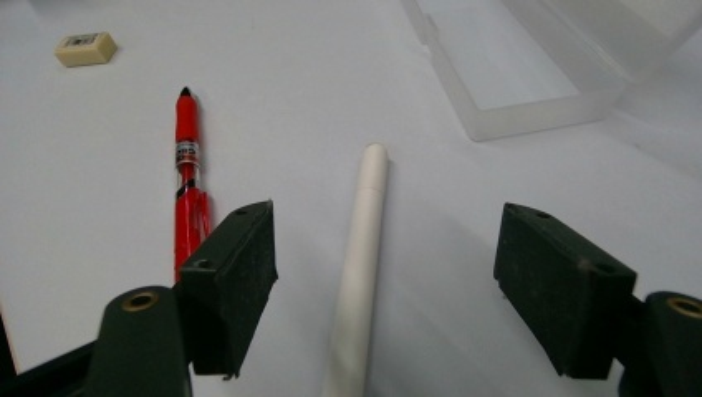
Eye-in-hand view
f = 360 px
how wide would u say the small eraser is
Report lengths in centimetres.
2.2 centimetres.
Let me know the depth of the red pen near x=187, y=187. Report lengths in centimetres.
16.6 centimetres.
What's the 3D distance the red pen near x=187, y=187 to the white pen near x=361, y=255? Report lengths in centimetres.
8.9 centimetres.
